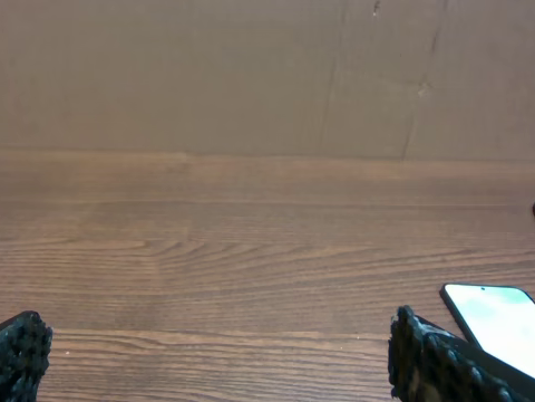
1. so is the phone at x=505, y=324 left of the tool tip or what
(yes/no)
No.
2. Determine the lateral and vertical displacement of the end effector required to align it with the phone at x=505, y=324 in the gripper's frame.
Right by 23.8 cm, down by 15.3 cm.
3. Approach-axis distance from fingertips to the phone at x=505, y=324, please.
15.6 cm.
